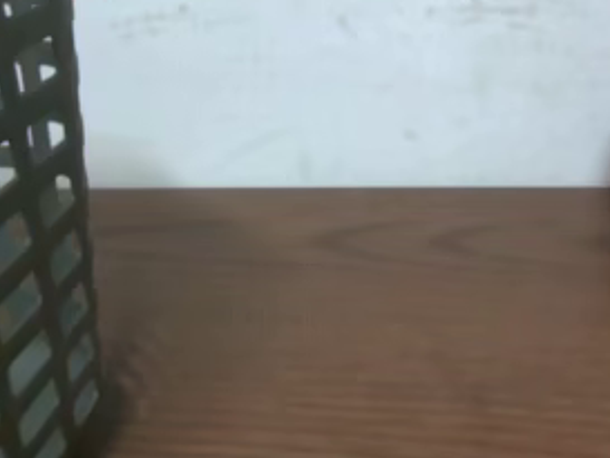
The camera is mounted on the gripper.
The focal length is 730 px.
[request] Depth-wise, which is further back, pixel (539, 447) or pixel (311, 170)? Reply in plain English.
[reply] Pixel (311, 170) is further.
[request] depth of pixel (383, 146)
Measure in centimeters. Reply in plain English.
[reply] I'd say 59.8 cm.
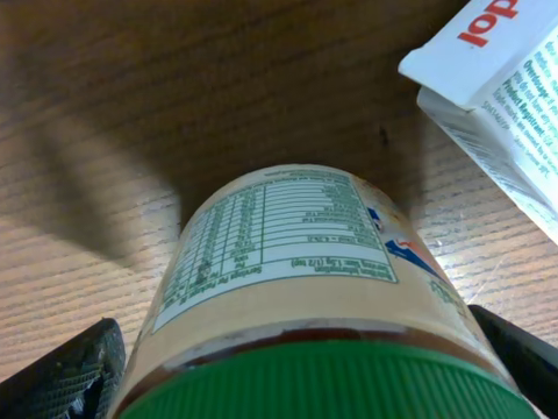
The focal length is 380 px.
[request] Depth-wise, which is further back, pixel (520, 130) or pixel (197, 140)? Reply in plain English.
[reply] Pixel (197, 140) is further.
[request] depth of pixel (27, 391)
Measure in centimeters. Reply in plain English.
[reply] I'd say 6.2 cm.
